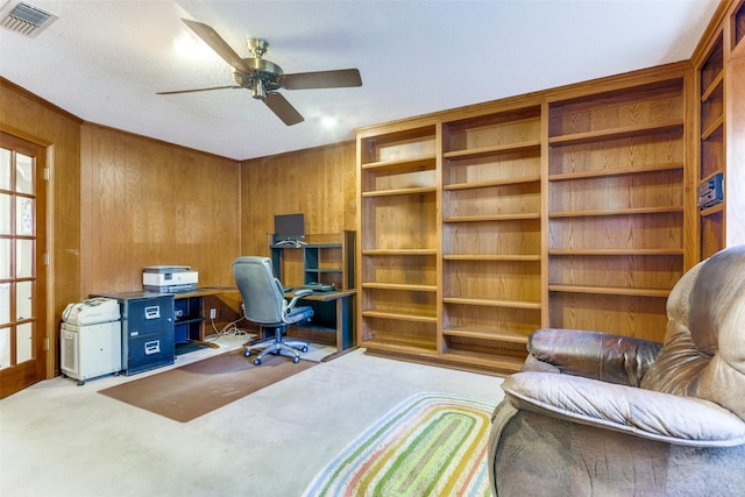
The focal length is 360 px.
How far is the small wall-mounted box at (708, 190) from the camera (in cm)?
210.5
